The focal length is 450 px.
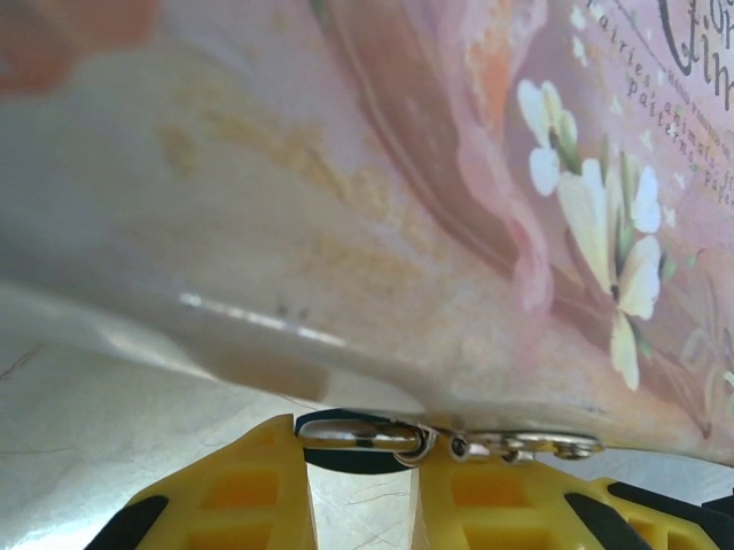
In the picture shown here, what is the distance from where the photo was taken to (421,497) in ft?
0.22

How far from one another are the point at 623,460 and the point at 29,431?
1.018 feet

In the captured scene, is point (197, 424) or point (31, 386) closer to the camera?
point (31, 386)

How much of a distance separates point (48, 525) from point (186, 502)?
0.07 meters

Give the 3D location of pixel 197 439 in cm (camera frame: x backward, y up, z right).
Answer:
(-12.3, -4.5, -4.5)

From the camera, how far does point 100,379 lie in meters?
0.11

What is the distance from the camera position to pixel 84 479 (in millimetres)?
108

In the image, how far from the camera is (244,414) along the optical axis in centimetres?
13.1

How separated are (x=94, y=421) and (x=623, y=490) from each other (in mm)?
165

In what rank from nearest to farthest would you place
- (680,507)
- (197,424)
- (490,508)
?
1. (490,508)
2. (197,424)
3. (680,507)

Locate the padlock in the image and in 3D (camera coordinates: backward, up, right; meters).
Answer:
[357,433], at (-0.075, -0.026, -0.001)

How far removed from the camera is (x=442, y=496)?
0.210 feet

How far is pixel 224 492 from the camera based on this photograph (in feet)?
0.21

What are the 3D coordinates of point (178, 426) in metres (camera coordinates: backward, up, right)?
(-0.120, -0.040, -0.049)

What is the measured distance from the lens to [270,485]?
0.224ft

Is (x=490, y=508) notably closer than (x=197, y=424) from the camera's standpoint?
Yes

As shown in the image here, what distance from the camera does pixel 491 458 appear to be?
0.236ft
